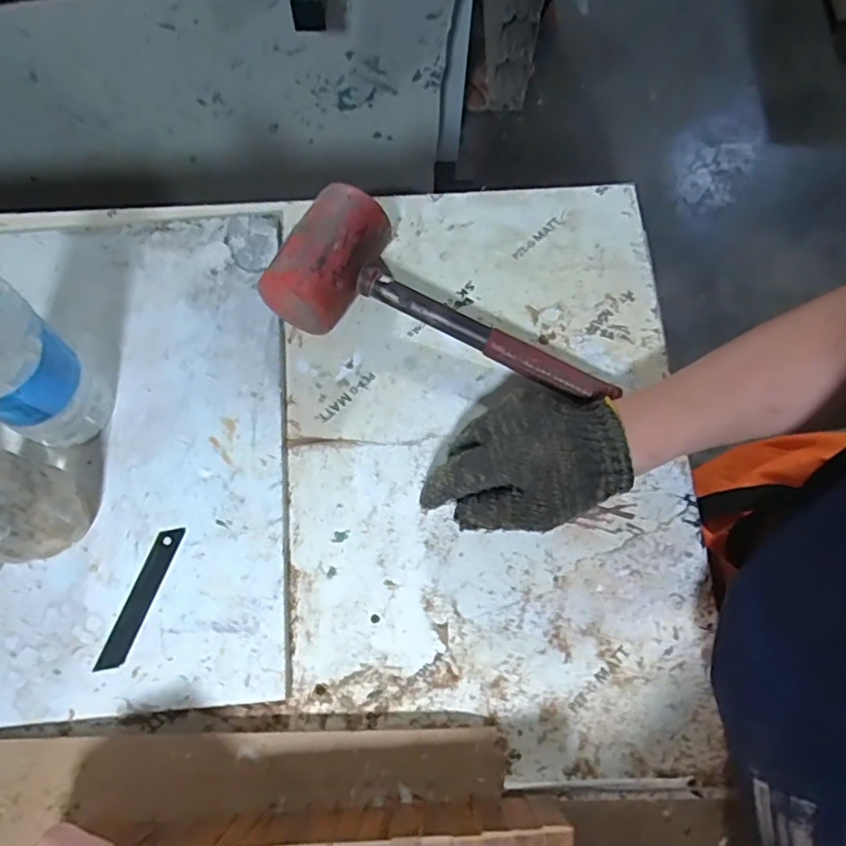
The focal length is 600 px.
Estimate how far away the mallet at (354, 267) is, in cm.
45.4
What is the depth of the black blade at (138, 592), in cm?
41.4
